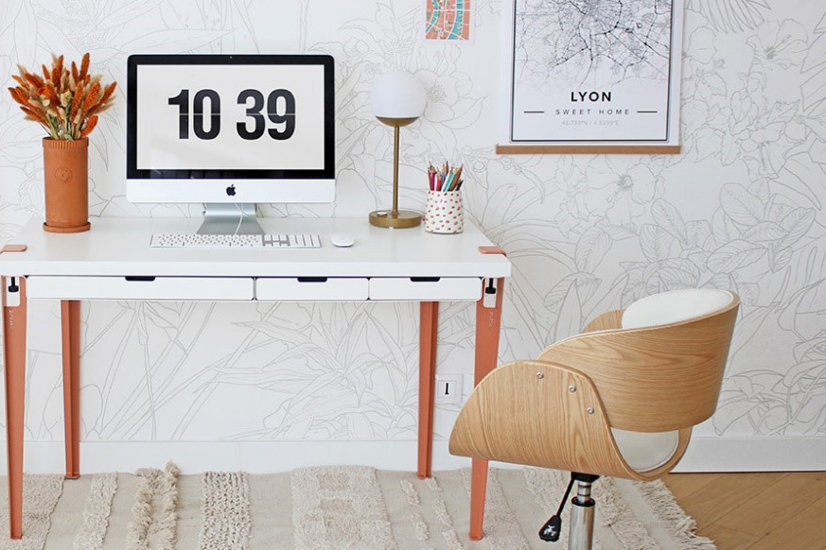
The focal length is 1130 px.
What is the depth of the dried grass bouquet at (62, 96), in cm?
294.3
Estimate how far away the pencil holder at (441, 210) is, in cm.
299.4
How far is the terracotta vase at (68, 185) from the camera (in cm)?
297.7
